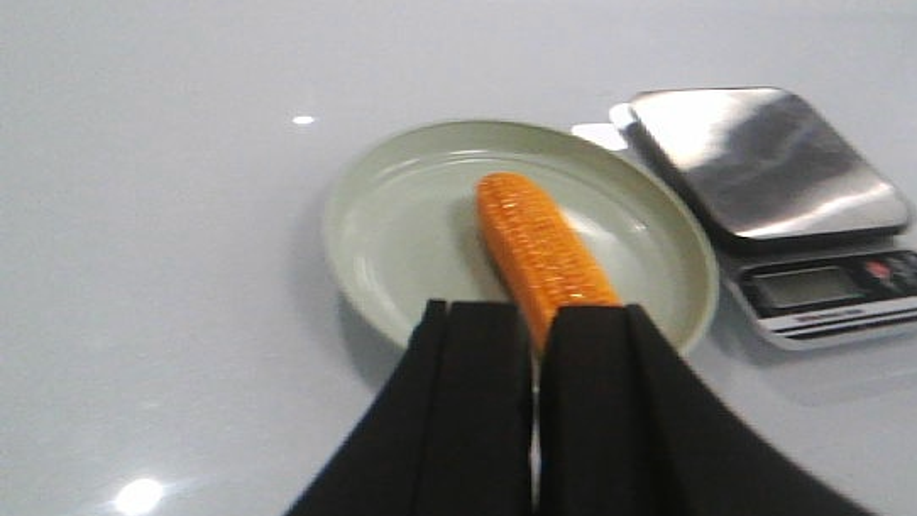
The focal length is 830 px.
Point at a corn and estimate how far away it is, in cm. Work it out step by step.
Pixel: (538, 244)
Edge pixels: (498, 274), (578, 234)
Size in pixels = sqrt((578 - 498)^2 + (274 - 234)^2) = 89 px
True size: about 4.3 cm
Distance = focal length * true size / size in pixels = 830 * 4.3 / 89 = 40.1 cm
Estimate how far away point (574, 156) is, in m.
0.50
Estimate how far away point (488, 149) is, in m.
0.49
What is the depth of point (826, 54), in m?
0.72
